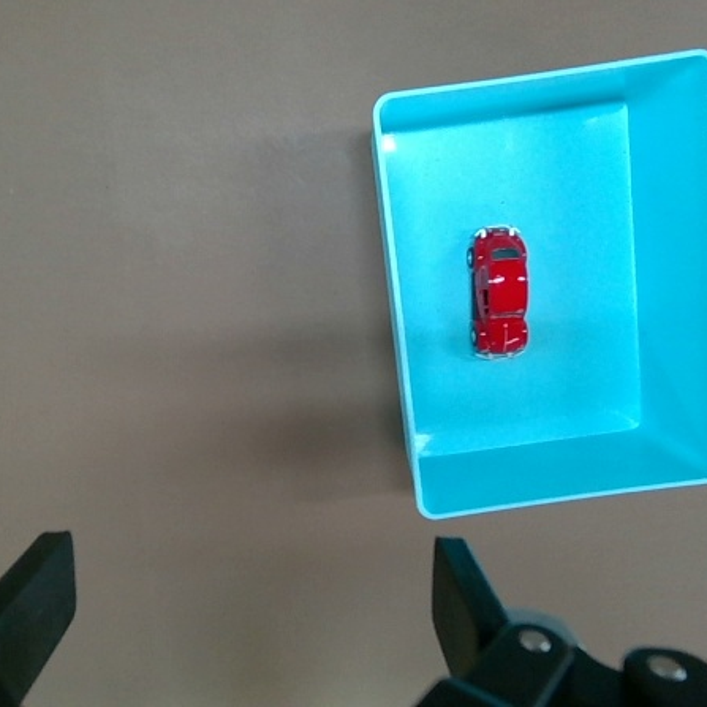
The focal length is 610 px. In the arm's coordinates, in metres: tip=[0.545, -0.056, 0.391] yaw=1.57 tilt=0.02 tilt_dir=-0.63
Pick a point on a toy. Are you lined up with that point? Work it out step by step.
Toy: pixel (500, 290)
Where the gripper would land: (288, 339)
Gap right in the image ~ 0.175 m
Gap up in the image ~ 0.044 m
Image right, in the arm's axes = (cos(yaw), sin(yaw)) = (cos(1.57), sin(1.57)) = (0.001, 1.000)
Image up, in the arm's axes = (-sin(yaw), cos(yaw)) = (-1.000, 0.001)
Move = gap right * image right + gap up * image up = 0.175 * (0.001, 1.000) + 0.044 * (-1.000, 0.001) = (-0.044, 0.175) m
Goal = tip + move = (0.545, -0.056) + (-0.044, 0.175) = (0.501, 0.119) m
Distance to move = sqrt((-0.044)**2 + 0.175**2) = 0.180 m
Lined up (within 0.02 m)? 0.180 >= 0.02, so no
